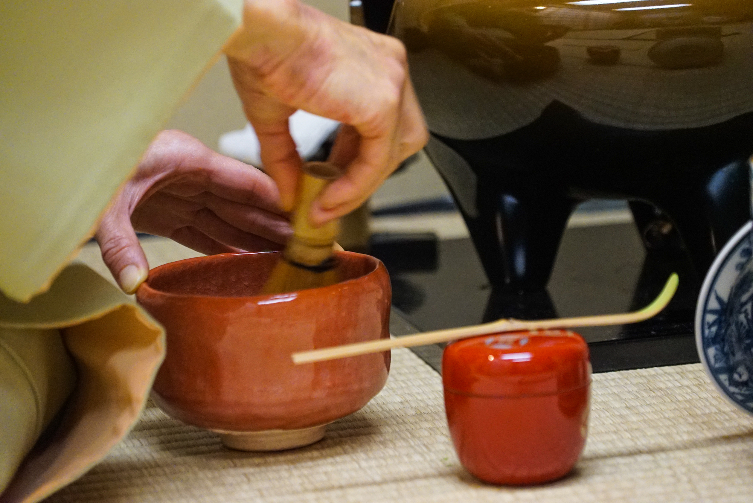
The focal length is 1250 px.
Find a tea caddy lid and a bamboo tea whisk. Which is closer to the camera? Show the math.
Tea caddy lid: pixel (517, 364), depth ≈ 54.7 cm
Bamboo tea whisk: pixel (307, 238), depth ≈ 64.2 cm
Comparison: 54.7 < 64.2
Closer to the camera: tea caddy lid
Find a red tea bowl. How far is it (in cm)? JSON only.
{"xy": [260, 346], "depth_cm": 59.0}
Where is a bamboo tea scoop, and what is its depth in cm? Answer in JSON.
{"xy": [491, 329], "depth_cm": 57.2}
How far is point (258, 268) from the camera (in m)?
0.724
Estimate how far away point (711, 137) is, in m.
0.765
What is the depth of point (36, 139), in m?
0.555
